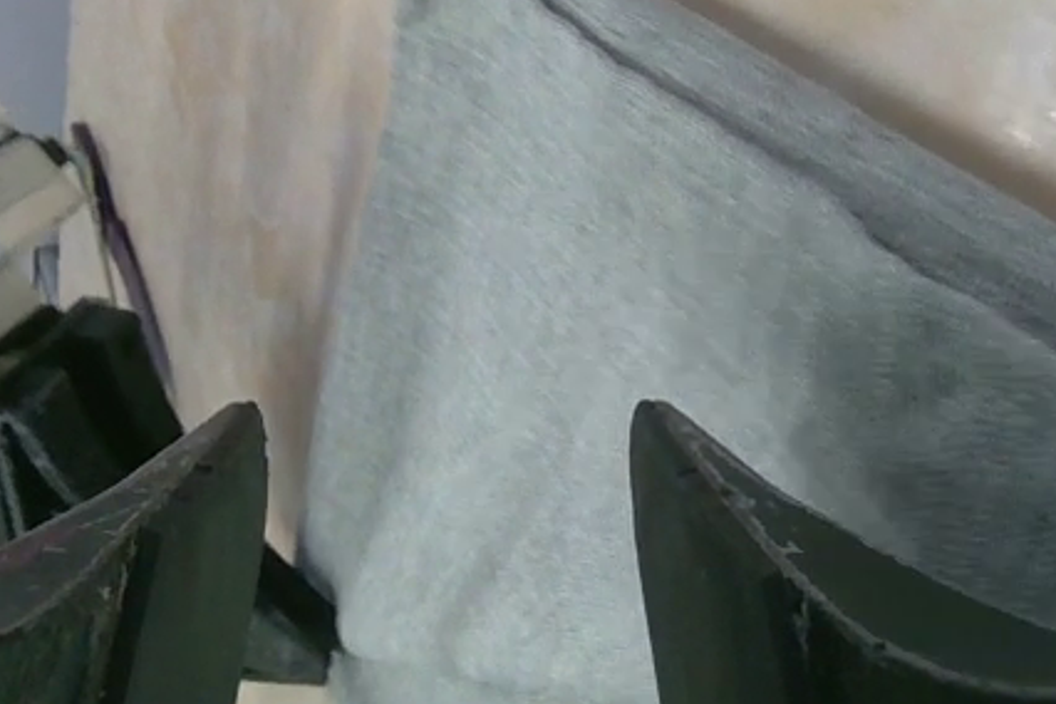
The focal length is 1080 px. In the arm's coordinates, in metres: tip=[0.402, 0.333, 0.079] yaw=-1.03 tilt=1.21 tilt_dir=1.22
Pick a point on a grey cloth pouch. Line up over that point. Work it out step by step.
Grey cloth pouch: at (655, 231)
Spot straight below the gripper: (731, 393)
Offset right in the picture ≈ -0.012 m
Offset up in the picture ≈ 0.027 m
Picture right, in the arm's axes = (cos(yaw), sin(yaw)) = (cos(-1.03), sin(-1.03)) = (0.515, -0.857)
Picture up, in the arm's axes = (-sin(yaw), cos(yaw)) = (0.857, 0.515)
Move = offset right × picture right + offset up × picture up = -0.012 × (0.515, -0.857) + 0.027 × (0.857, 0.515) = (0.017, 0.024) m
Goal = tip + move = (0.402, 0.333) + (0.017, 0.024) = (0.419, 0.357) m
Length of the move = √(0.017² + 0.024²) = 0.029 m
Already lined up (within 0.02 m)? 0.029 ≥ 0.02, so no
